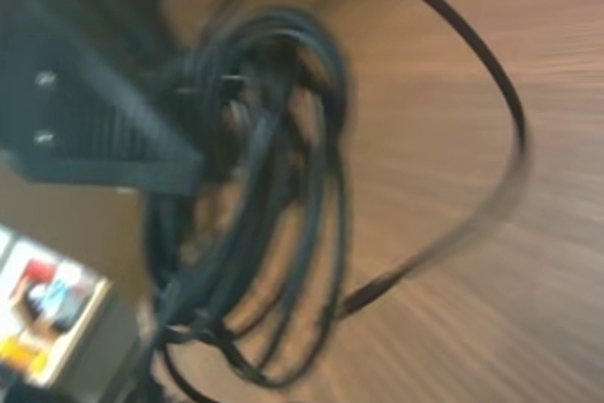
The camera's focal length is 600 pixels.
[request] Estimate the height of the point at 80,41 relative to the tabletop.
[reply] 22.0cm.
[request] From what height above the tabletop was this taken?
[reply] 20.9cm.
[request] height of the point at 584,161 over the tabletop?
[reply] 0.0cm.
